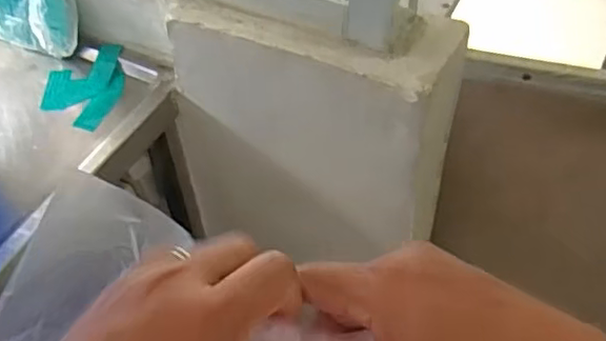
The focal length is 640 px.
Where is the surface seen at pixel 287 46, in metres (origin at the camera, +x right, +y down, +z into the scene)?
(-0.015, -0.122, 0.624)

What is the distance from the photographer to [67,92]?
77.1 centimetres

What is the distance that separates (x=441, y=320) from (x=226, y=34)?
0.442m

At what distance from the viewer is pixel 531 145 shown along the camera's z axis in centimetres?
84.1

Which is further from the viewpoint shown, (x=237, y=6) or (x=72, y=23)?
(x=72, y=23)

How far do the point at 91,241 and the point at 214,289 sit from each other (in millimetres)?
144

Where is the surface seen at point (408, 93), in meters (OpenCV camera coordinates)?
(0.096, -0.071, 0.581)

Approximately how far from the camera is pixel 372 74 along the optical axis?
0.595m

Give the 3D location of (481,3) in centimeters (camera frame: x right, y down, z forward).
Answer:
(39.5, -37.0, 140.9)

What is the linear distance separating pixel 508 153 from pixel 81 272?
636 mm

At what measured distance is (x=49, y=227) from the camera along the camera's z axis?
37.4cm

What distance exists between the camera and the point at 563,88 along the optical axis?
74.9 centimetres

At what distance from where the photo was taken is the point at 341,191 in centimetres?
77.8

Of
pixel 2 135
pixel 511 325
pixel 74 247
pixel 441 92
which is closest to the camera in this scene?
pixel 511 325

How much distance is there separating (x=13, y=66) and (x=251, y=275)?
65.7 cm

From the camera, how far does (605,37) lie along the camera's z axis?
1375 millimetres

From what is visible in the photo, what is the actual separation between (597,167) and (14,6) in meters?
0.765

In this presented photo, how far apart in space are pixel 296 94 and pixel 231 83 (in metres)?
0.078

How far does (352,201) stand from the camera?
0.783 metres

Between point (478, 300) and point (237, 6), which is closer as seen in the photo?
point (478, 300)

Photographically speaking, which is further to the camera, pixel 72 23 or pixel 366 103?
pixel 72 23

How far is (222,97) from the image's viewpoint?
2.359ft

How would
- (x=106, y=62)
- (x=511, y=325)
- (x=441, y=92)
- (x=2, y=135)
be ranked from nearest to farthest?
(x=511, y=325) < (x=441, y=92) < (x=2, y=135) < (x=106, y=62)
